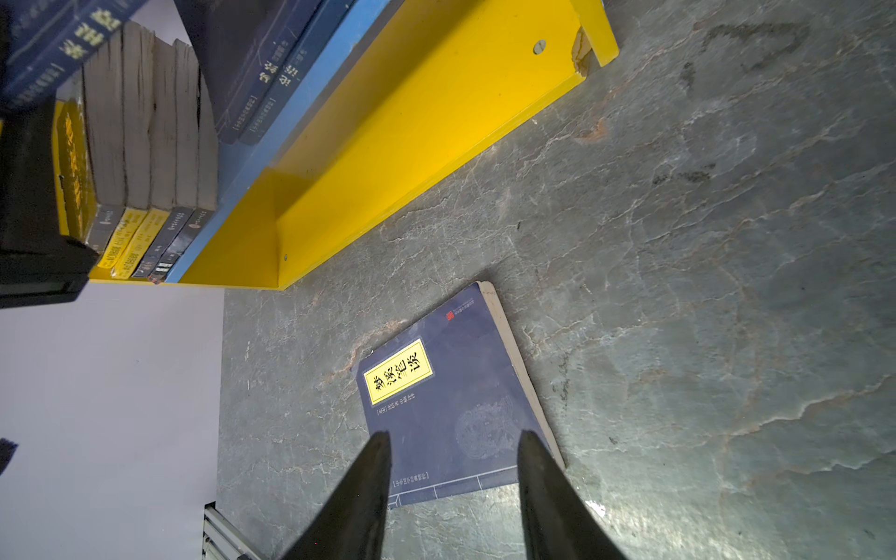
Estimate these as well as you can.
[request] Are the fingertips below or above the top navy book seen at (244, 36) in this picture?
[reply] below
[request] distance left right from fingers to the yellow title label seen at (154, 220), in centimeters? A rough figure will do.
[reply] left 23 centimeters
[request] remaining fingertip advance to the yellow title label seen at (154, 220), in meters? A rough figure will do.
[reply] 0.18 meters
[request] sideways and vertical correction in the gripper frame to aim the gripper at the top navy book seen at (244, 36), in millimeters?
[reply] left 109 millimeters, then up 116 millimeters
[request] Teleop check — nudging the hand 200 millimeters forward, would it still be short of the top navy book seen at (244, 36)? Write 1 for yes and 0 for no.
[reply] 0
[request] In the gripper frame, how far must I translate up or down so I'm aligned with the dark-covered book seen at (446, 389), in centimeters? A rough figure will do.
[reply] down 11 centimeters
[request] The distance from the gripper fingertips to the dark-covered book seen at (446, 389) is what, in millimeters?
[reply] 172 millimeters
